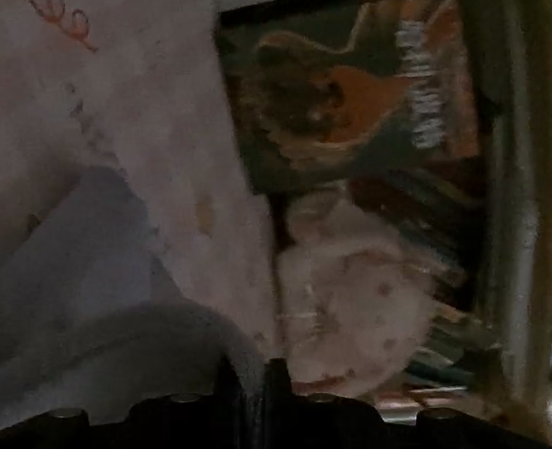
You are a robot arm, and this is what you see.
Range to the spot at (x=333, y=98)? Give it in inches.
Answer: 19.8
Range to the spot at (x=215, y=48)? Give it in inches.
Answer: 19.3
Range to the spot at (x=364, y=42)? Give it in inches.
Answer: 19.1
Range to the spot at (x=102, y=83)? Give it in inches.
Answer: 12.2
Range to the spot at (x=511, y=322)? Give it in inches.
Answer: 24.0
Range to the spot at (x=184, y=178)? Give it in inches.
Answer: 16.0
